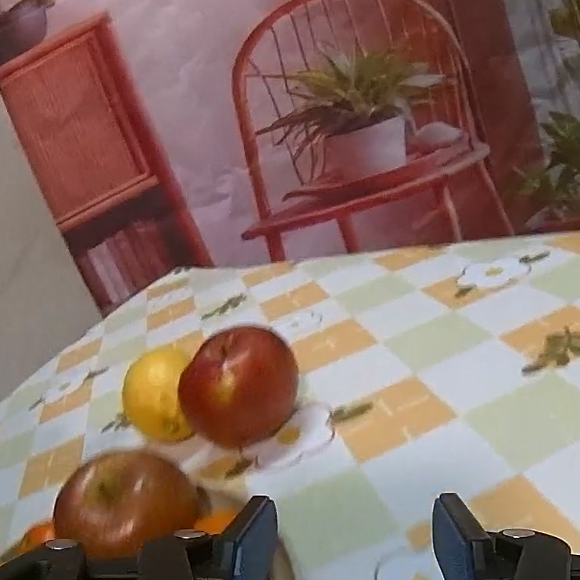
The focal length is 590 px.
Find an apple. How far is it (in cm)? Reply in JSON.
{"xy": [240, 383], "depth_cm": 29.4}
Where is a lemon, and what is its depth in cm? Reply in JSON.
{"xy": [148, 393], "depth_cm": 32.9}
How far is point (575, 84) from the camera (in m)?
0.970
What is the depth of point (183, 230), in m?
0.904
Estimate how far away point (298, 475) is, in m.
0.290
